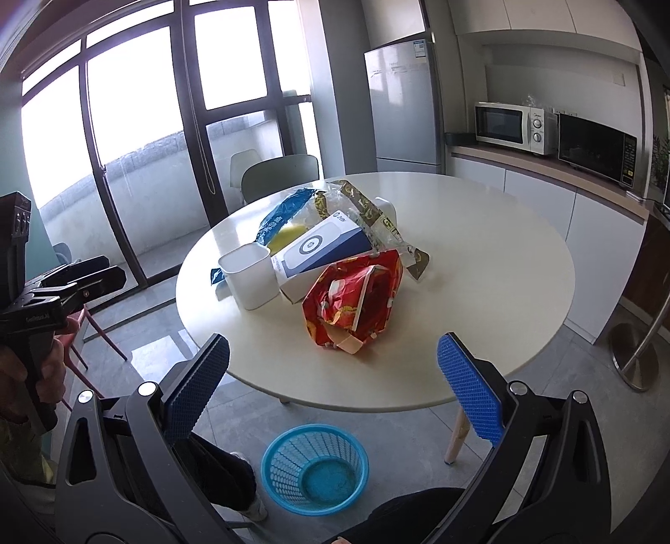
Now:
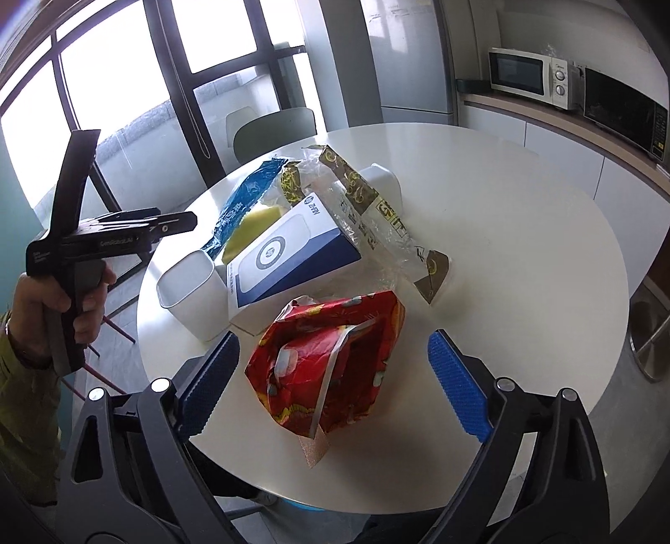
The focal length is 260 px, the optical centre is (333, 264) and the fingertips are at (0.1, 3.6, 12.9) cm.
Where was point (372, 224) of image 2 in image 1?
[377, 233]
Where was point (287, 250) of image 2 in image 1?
[324, 242]
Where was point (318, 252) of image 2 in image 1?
[346, 241]
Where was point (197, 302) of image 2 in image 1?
[255, 273]
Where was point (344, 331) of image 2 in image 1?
[371, 266]
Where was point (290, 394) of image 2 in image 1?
[341, 301]
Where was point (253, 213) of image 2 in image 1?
[287, 227]
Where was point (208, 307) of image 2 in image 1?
[261, 279]
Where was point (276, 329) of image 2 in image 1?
[327, 272]
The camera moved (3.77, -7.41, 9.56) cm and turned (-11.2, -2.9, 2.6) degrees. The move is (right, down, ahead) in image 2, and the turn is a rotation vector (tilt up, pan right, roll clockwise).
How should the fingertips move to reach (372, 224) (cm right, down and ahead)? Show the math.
Same point in image 1: (377, 233)
Lens distortion: small
Without the rotation = (377, 233) rotated by (11.2, 2.9, -2.6) degrees = (390, 176)
Shift in y = 176 - 224 = -48 px
Pixels from centre = 176 - 264 = -88 px
Depth = (focal length * move down - pixels from centre * move ahead) / shift = (260 * (-7.41) - (-88) * 9.56) / (-48) = (-1926.6 - (-841.28)) / (-48) = -1085.32 / (-48) = 22.6 cm
Right of the camera = (x - centre x) * depth / focal length = (372 - 333) * 22.6 / 260 = 3.4 cm
Down from the camera = (y - centre y) * depth / focal length = (224 - 264) * 22.6 / 260 = -3.5 cm
From the fingertips = (right, down, depth) - fingertips = (3.4, -3.5, 22.6) - (0.1, 3.6, 12.9) = (3.3, -7.1, 9.7) cm
Between the fingers? no
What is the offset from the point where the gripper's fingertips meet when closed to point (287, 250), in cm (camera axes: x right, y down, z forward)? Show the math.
Same point in image 1: (324, 242)
Lens distortion: small
Without the rotation = (324, 242) rotated by (11.2, 2.9, -2.6) degrees = (335, 189)
Shift in y = 189 - 250 = -61 px
Pixels from centre = 189 - 264 = -75 px
Depth = (focal length * move down - pixels from centre * move ahead) / shift = (260 * (-7.41) - (-75) * 9.56) / (-61) = (-1926.6 - (-717)) / (-61) = -1209.6 / (-61) = 19.8 cm
Right of the camera = (x - centre x) * depth / focal length = (287 - 333) * 19.8 / 260 = -3.5 cm
Down from the camera = (y - centre y) * depth / focal length = (250 - 264) * 19.8 / 260 = -1.1 cm
From the fingertips = (right, down, depth) - fingertips = (-3.5, -1.1, 19.8) - (0.1, 3.6, 12.9) = (-3.6, -4.7, 6.9) cm
Between the fingers? no
